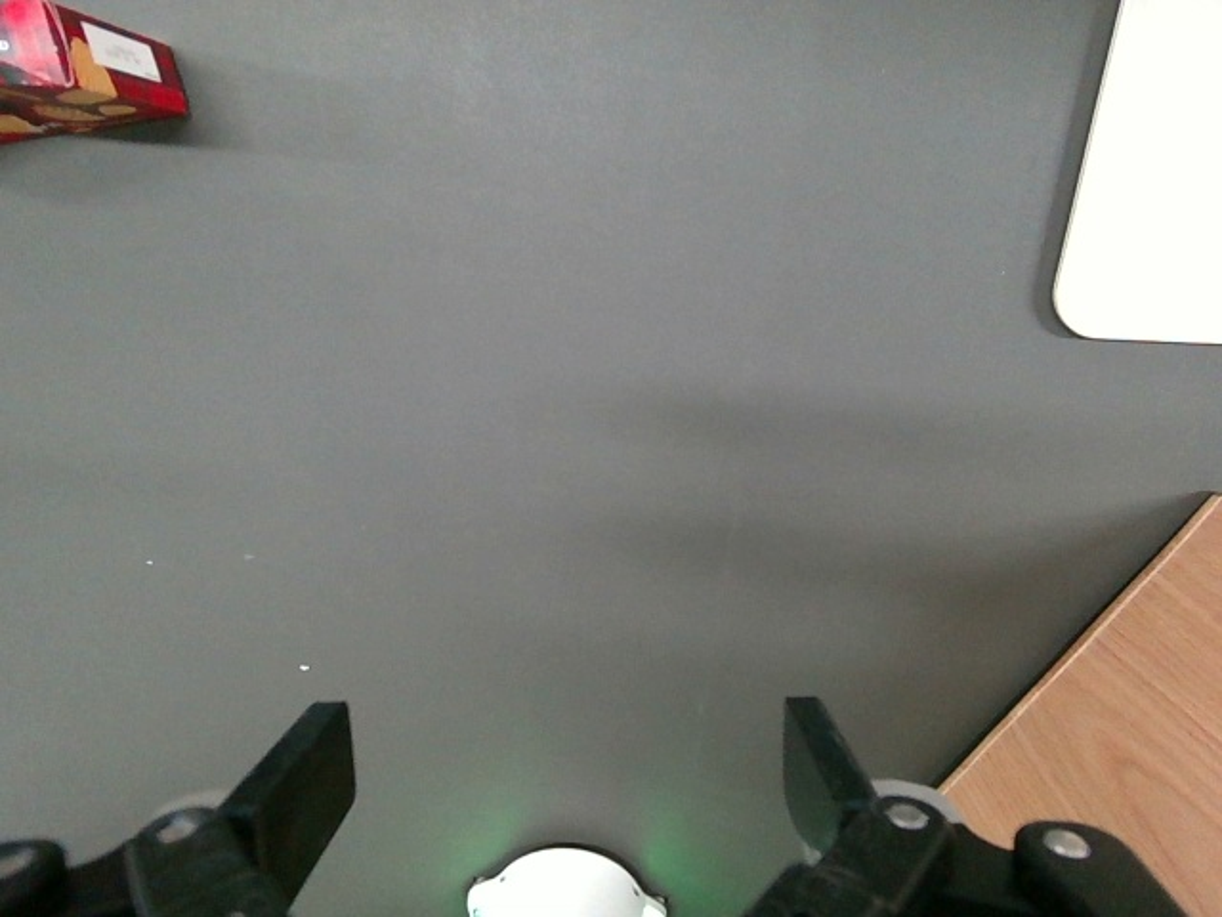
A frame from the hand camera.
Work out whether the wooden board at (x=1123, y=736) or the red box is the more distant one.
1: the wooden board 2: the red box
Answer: 1
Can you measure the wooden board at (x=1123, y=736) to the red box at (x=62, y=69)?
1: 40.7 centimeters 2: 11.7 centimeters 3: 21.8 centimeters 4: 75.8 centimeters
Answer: 4
